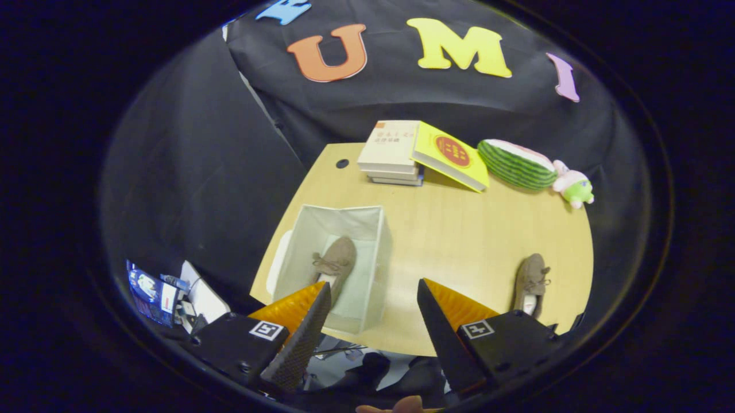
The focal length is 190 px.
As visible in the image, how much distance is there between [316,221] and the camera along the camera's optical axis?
45.5 centimetres

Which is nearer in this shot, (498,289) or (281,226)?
(498,289)

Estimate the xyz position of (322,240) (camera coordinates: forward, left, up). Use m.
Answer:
(0.498, 0.138, -0.082)

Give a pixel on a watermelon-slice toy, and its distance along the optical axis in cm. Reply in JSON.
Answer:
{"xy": [517, 164], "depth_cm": 42.3}

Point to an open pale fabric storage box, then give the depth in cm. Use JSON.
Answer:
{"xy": [367, 229], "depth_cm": 44.4}

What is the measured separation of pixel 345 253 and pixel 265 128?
0.87m

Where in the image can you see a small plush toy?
(574, 187)

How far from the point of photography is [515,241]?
0.41m

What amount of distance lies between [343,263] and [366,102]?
0.71 meters

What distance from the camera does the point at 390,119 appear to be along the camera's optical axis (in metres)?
0.71

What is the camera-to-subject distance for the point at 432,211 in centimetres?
52.7

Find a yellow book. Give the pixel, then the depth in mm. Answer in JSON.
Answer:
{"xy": [451, 155], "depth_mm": 498}

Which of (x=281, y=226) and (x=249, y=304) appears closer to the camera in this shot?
(x=281, y=226)

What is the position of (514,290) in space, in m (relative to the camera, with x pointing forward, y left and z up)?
(0.337, -0.355, -0.222)

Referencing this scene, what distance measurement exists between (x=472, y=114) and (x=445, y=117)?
0.12 metres

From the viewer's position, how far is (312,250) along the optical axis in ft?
1.48

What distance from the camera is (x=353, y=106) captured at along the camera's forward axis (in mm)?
692

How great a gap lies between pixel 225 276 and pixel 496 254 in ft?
4.20

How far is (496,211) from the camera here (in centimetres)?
48.1

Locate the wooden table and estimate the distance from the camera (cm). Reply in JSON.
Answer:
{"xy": [459, 229], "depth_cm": 47.6}

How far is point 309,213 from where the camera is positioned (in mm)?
424

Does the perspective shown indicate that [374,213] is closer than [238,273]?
Yes
